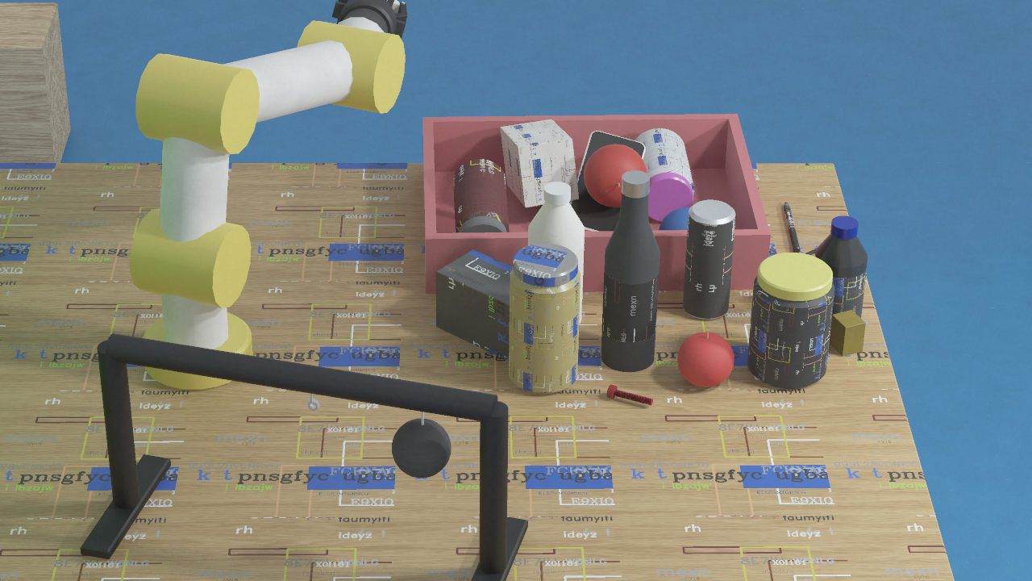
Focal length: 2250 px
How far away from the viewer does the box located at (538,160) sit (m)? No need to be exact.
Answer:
2.7
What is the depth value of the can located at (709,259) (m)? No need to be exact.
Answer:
2.5
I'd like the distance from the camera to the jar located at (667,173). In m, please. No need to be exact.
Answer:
2.7
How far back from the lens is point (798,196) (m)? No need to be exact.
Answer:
2.8
